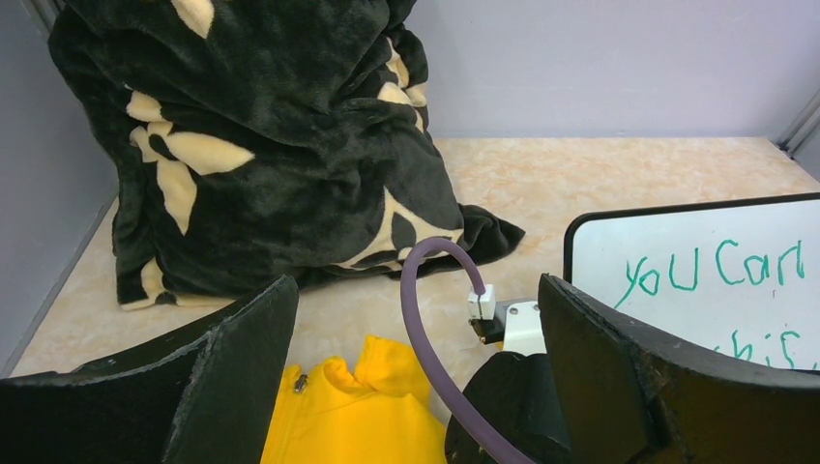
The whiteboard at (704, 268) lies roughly 30.1 cm from the fingertips.
